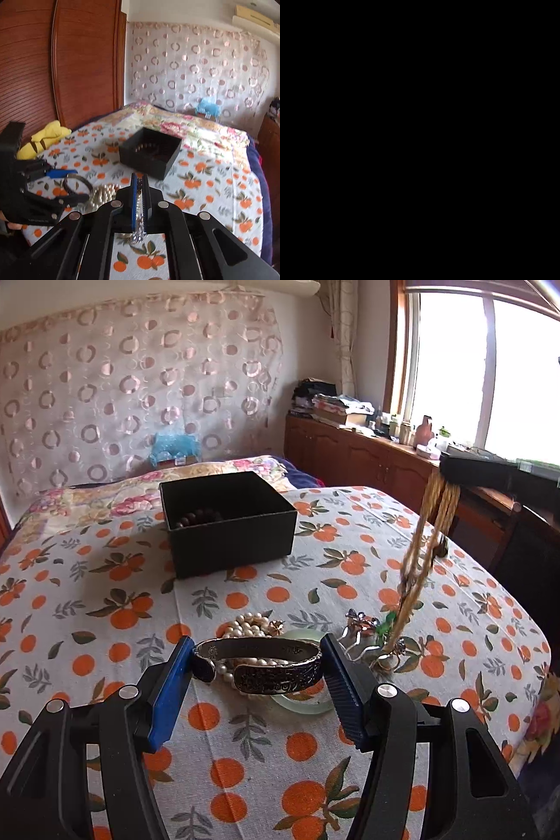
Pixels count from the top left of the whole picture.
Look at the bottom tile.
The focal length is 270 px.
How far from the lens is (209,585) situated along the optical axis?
0.808 ft

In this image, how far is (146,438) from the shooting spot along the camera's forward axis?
1.674 metres

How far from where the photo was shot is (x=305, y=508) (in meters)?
0.398

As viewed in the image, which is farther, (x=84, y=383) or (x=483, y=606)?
(x=84, y=383)

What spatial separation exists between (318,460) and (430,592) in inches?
72.94

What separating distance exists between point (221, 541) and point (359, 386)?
7.297 feet

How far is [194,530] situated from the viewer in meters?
0.223

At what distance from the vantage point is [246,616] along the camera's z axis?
21.5 cm

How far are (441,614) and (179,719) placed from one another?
26.9cm

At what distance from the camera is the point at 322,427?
1793 mm

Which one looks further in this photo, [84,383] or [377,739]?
[84,383]

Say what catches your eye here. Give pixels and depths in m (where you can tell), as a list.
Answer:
- dark brown beaded bracelet [197,518]
- small green-and-purple ornament [377,624]: 0.225 m
- orange-print cloth [85,606]: 0.201 m
- pale pearl strand [252,626]
- light green jade bangle [303,700]
- dark silver cuff bangle [258,661]

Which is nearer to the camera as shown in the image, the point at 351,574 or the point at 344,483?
the point at 351,574

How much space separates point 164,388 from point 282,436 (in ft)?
3.585

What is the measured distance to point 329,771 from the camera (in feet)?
0.411

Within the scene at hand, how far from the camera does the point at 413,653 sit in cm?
20.5

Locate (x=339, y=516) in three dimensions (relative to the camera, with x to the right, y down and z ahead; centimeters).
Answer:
(9.1, -6.6, 39.1)

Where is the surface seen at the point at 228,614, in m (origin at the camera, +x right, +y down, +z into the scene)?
(-0.044, 0.047, 0.221)
